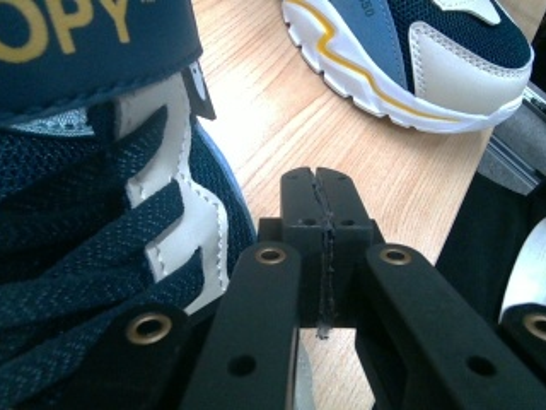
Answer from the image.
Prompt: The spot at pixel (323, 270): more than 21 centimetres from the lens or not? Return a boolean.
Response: false

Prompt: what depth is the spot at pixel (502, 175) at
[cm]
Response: about 123.2 centimetres

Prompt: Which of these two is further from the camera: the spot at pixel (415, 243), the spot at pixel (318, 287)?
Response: the spot at pixel (415, 243)

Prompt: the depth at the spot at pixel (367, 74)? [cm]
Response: about 16.9 centimetres

